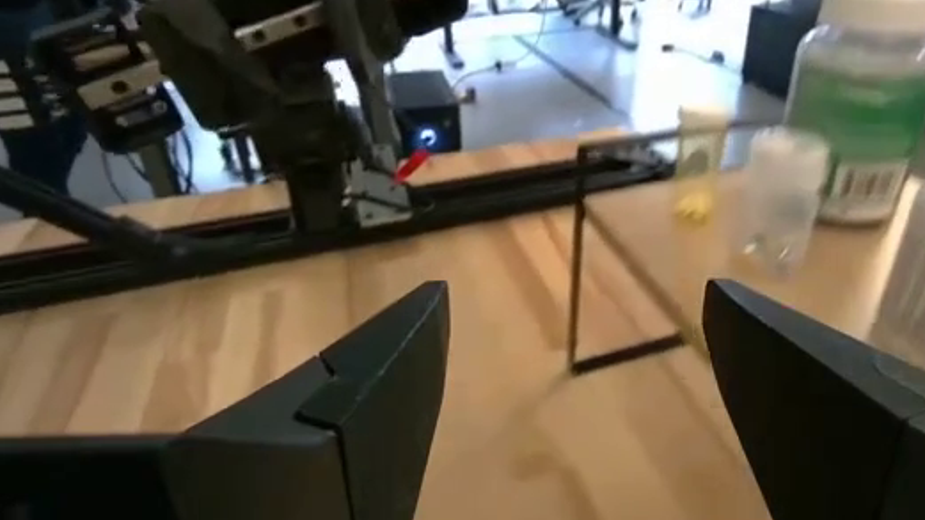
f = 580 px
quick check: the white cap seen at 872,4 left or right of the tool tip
right

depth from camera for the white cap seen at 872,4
~251mm

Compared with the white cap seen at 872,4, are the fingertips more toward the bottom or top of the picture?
bottom

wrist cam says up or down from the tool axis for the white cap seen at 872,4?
up

